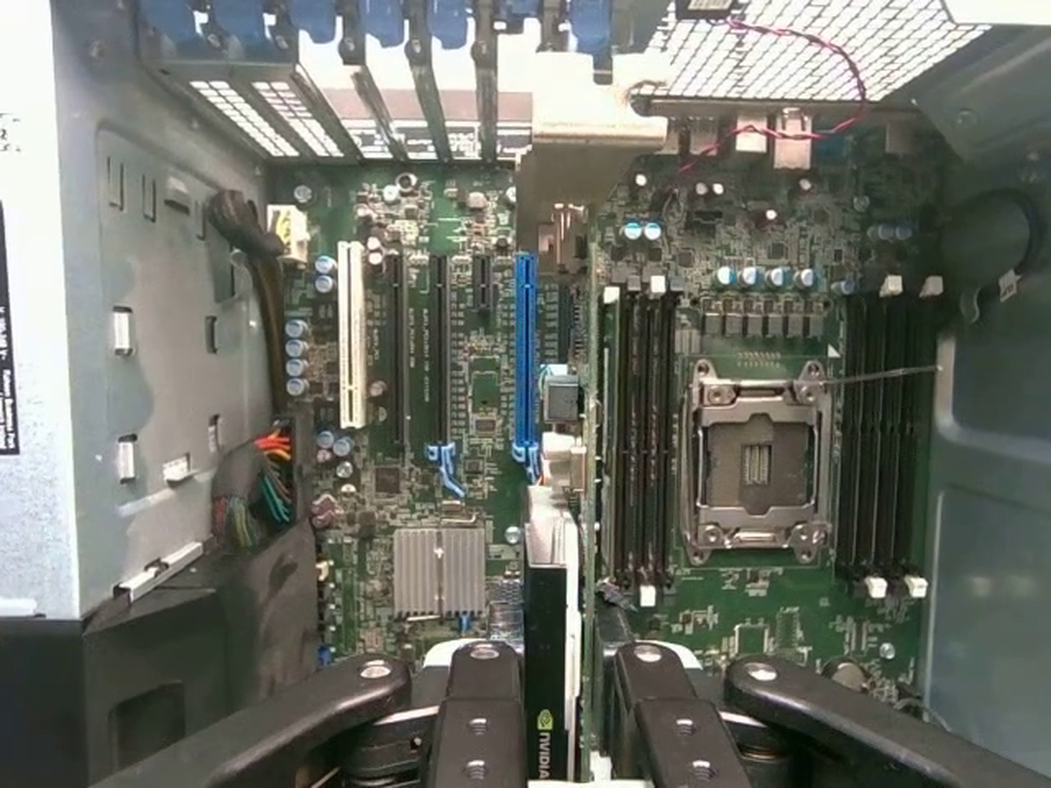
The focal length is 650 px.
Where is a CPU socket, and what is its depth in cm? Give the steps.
Location: (757, 447)
Endpoints: (756, 381), (756, 547)
Span in pixels = 547 - 381 = 166 px
Real span ~ 8.3 cm
Depth = focal length * real span / span in pixels = 650 * 8.3 / 166 = 32.5 cm
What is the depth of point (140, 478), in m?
0.20
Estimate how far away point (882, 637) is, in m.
0.33
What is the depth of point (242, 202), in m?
0.25
